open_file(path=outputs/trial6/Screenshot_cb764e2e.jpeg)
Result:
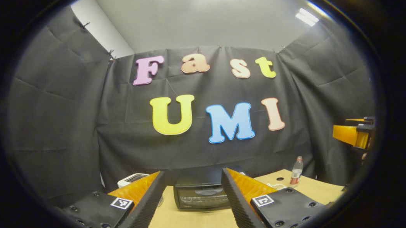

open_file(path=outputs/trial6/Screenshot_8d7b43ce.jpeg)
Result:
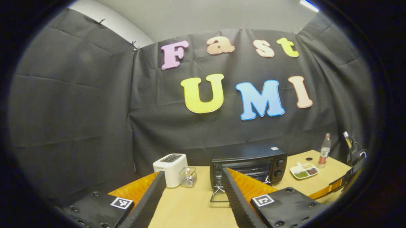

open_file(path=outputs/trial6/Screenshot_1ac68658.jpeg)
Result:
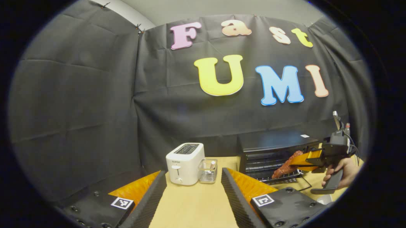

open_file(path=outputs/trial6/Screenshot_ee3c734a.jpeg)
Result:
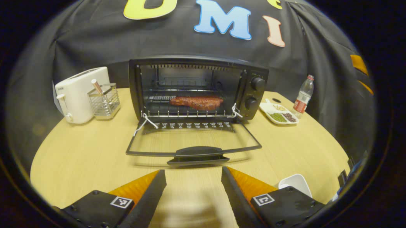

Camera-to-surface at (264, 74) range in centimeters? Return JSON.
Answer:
{"answer_cm": 29.7}
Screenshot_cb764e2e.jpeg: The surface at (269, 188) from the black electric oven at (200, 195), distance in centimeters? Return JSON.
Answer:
{"answer_cm": 49.3}
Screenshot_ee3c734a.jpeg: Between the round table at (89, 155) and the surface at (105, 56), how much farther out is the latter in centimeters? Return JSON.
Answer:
{"answer_cm": 25.5}
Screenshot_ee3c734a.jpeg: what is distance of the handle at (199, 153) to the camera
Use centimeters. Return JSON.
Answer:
{"answer_cm": 21.7}
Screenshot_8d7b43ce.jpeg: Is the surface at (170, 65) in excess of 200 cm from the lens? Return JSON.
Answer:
{"answer": false}
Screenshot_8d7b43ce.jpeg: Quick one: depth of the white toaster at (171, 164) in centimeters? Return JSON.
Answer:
{"answer_cm": 57.9}
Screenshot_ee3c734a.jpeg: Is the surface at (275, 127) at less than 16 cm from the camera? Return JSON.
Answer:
{"answer": false}
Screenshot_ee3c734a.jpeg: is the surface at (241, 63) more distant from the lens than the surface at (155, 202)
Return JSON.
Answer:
{"answer": true}
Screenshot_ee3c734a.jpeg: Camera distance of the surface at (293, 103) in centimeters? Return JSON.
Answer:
{"answer_cm": 63.8}
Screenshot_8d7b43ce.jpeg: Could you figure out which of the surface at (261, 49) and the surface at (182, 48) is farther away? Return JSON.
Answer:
{"answer": "surface at (182, 48)"}
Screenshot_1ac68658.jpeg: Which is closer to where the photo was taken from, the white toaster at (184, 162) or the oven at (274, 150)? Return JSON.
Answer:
{"answer": "oven"}
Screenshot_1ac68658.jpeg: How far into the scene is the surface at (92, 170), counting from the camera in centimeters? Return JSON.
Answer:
{"answer_cm": 41.2}
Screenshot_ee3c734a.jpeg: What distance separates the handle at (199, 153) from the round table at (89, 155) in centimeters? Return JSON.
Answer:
{"answer_cm": 27.5}
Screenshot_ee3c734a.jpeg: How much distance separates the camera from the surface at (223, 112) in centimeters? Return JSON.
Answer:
{"answer_cm": 35.2}
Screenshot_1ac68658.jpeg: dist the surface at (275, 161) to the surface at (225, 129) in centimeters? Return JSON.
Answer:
{"answer_cm": 41.0}
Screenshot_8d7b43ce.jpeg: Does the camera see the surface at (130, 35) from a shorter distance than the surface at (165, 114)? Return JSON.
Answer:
{"answer": false}
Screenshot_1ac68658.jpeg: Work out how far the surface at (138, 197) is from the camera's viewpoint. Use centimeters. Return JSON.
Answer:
{"answer_cm": 7.3}
